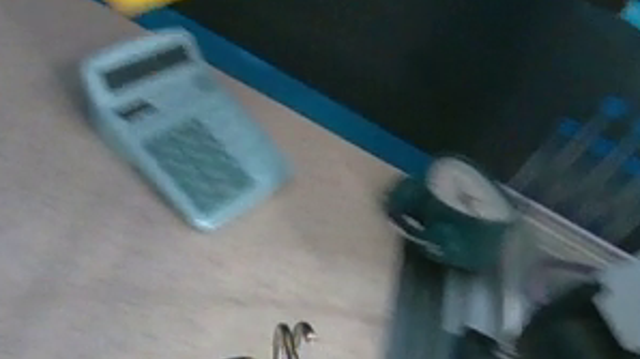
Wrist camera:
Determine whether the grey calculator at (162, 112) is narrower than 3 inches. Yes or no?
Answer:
No.
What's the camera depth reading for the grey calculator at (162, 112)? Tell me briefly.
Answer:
23.8 inches.
